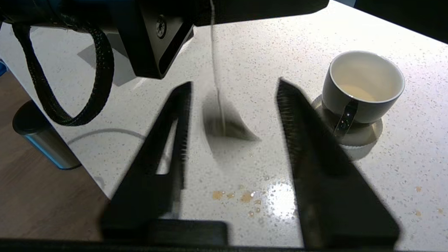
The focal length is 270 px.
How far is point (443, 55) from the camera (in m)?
0.470
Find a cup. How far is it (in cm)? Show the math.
Position in the image: (364, 82)
Opposite edges: (344, 53), (376, 121)
Size in the image = √((376 - 344)² + (121 - 53)²) = 75 px
Actual size ≈ 9.8 cm
Distance = focal length · actual size / size in the image = 270 · 9.8 / 75 = 35.3 cm
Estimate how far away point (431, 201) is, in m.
0.330
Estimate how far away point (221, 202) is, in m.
0.356
